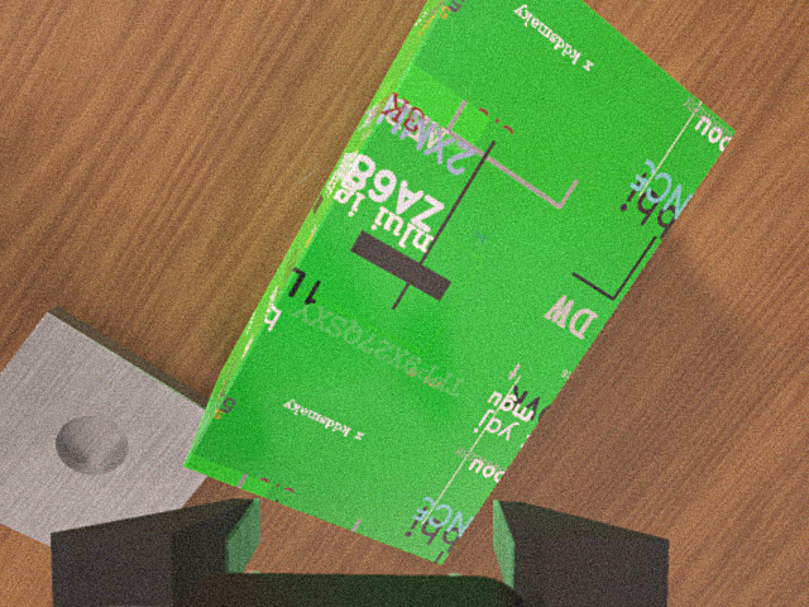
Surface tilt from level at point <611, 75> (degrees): 0 degrees
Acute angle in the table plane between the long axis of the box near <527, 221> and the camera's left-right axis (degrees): 59 degrees
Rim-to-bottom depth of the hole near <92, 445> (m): 0.007 metres
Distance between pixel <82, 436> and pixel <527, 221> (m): 0.200 metres
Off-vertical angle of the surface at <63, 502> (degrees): 90 degrees
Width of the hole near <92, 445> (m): 0.027 metres
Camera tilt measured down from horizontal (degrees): 71 degrees
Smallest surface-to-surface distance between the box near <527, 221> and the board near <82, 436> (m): 0.013 metres
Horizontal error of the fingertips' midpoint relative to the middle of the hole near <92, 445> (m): 0.107 metres
